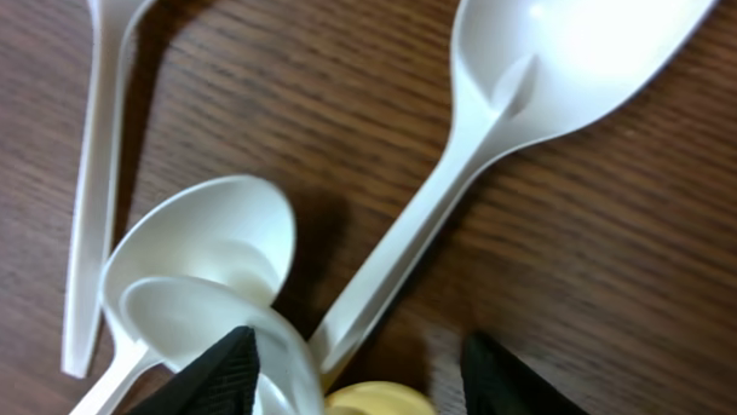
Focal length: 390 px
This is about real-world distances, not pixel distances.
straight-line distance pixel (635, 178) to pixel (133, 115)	12.0 centimeters.
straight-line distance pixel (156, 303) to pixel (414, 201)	6.6 centimeters.
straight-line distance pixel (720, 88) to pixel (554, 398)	7.1 centimeters.
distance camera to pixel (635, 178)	8.7 centimeters.
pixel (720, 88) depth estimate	8.1 centimeters.
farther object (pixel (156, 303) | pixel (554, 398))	Pixel (156, 303).
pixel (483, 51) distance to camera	7.7 centimeters.
